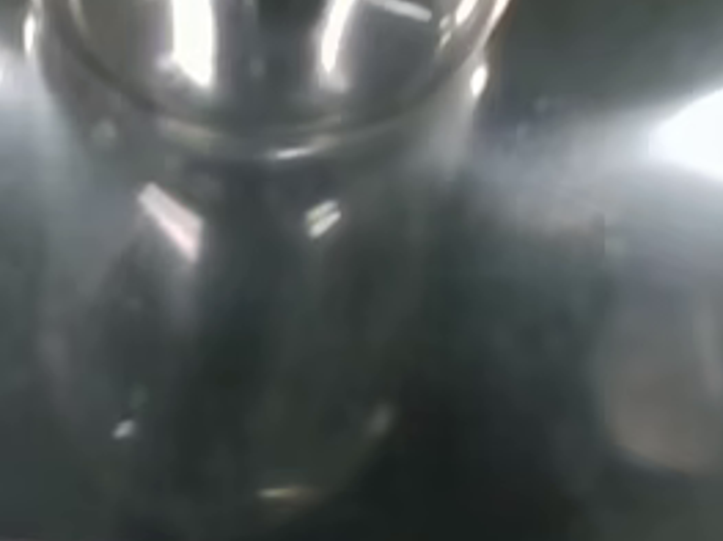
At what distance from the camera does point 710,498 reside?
0.157 meters

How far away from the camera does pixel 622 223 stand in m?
0.172

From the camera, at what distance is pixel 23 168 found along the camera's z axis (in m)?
0.169

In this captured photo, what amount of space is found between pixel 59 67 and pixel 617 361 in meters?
0.065

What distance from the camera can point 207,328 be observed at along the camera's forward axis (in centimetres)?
16.2

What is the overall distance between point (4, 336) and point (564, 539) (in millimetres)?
56

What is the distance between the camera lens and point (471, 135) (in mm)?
176

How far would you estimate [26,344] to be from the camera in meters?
0.159

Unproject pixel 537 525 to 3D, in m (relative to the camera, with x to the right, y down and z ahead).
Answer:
(0.016, 0.023, 0.154)

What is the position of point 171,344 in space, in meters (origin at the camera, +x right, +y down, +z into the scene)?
(-0.018, 0.007, 0.160)

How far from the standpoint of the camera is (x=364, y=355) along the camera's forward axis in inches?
6.37

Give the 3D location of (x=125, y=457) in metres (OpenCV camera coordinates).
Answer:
(-0.022, 0.017, 0.153)

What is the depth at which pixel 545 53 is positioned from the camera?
0.594 ft

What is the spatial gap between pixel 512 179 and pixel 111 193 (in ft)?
0.134

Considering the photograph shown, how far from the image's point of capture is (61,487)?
151 millimetres

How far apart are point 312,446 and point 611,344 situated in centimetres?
3.1
